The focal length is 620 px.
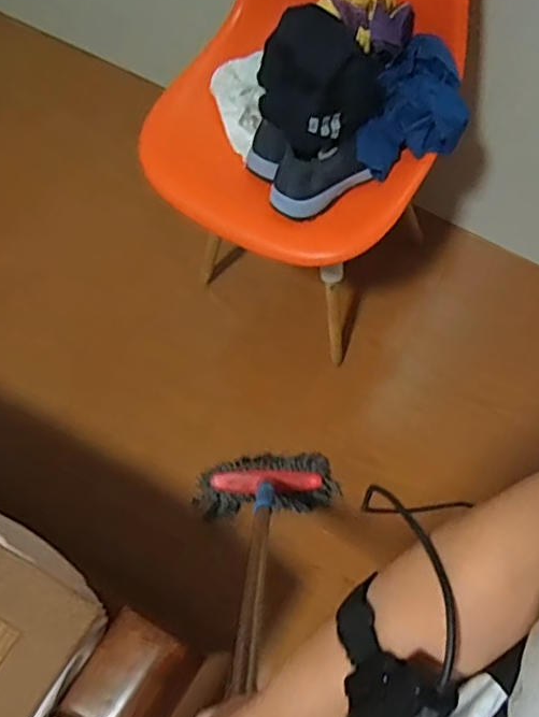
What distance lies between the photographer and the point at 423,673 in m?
0.322

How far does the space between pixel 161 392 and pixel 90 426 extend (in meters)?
0.147

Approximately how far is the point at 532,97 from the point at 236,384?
33.23 inches

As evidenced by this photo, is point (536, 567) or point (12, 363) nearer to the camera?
point (536, 567)

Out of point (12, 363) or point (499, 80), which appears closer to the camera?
point (499, 80)

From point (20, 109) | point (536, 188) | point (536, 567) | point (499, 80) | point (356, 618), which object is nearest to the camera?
point (536, 567)

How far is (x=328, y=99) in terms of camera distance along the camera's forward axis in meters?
0.911

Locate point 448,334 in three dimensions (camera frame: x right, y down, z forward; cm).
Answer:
(40.6, -5.3, 135.9)

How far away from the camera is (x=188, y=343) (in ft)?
4.447

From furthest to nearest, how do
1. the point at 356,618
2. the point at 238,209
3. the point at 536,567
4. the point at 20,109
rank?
the point at 20,109, the point at 238,209, the point at 356,618, the point at 536,567

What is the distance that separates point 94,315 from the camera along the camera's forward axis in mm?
1422

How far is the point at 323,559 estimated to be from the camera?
1201 mm

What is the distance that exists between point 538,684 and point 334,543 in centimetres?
101.8

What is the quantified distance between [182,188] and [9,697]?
2.396 ft

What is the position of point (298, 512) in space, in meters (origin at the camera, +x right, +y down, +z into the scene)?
(0.063, 0.300, 1.219)

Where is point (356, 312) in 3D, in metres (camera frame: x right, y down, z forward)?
(0.199, -0.102, 1.369)

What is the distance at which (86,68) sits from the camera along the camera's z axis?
5.892 ft

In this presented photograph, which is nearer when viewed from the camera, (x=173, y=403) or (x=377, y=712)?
(x=377, y=712)

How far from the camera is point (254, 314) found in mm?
1393

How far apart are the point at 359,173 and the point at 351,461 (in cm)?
55.8

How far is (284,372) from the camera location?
1.354m

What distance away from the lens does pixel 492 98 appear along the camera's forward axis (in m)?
1.232

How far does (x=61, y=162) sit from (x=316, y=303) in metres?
0.831
